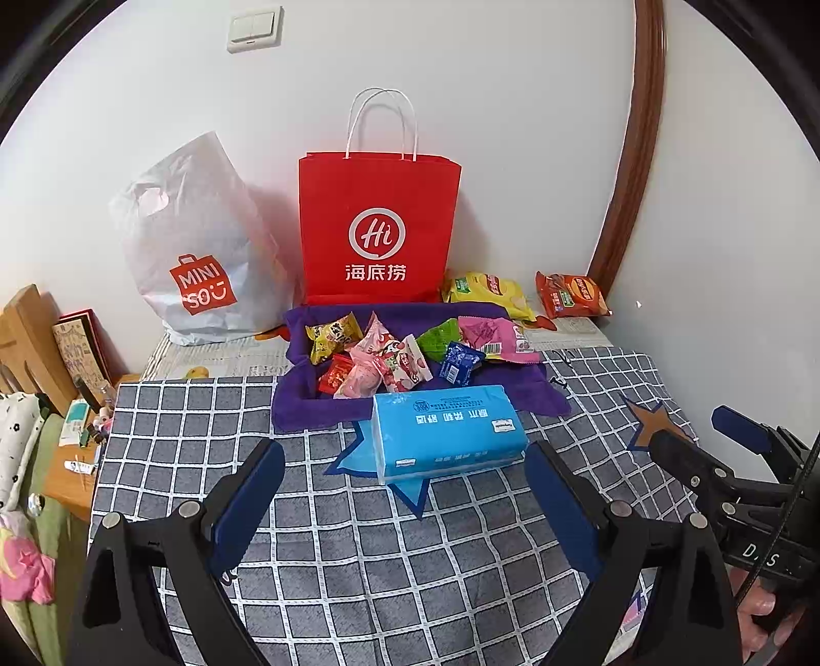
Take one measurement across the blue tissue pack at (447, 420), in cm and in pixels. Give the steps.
Actual size ≈ 9.2 cm
Endpoints: (443, 389), (454, 473)
Apparent size = √((454 − 443)² + (473 − 389)²) = 85 px
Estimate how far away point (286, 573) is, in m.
0.222
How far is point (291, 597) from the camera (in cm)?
20.6
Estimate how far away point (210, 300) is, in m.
0.399
